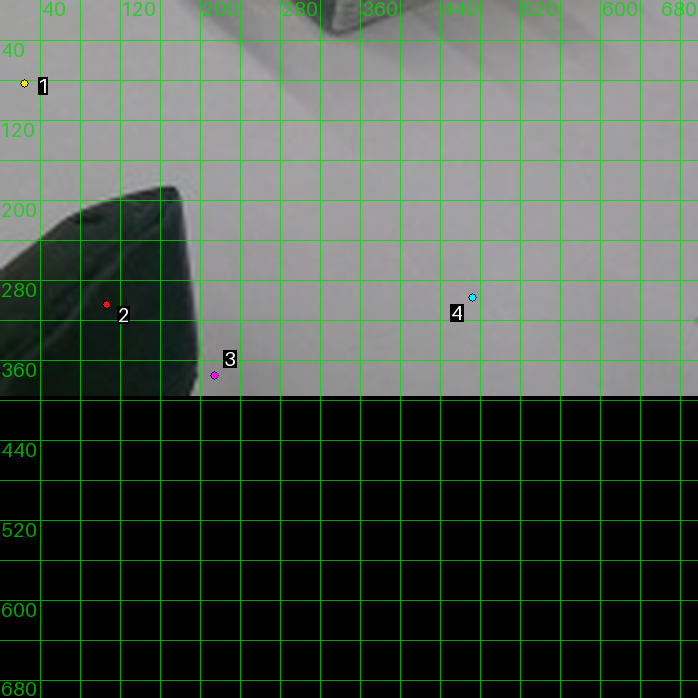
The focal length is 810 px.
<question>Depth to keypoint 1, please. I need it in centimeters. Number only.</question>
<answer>17.7</answer>
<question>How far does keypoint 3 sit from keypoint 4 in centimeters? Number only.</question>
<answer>5.1</answer>
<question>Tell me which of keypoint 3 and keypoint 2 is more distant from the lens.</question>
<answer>keypoint 3</answer>
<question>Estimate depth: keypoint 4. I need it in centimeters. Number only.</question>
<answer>16.2</answer>
